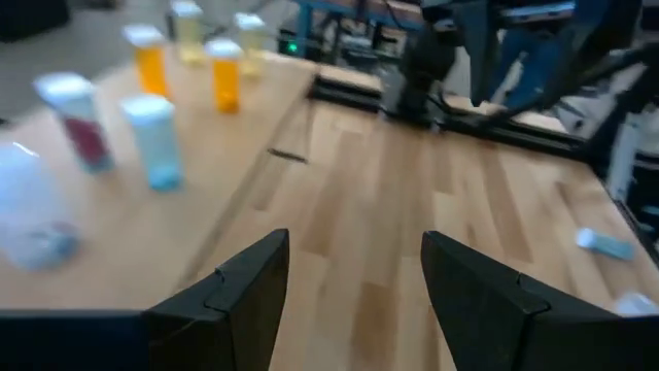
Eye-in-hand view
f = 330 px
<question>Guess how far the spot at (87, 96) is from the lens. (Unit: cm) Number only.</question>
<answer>21.1</answer>
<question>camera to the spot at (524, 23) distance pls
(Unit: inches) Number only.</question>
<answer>11.1</answer>
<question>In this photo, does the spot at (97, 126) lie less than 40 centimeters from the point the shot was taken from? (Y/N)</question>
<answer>Y</answer>
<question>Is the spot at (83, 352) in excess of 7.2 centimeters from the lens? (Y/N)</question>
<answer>N</answer>
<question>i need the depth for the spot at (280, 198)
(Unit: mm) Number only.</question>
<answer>454</answer>
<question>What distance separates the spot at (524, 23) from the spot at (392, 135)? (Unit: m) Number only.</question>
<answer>0.345</answer>
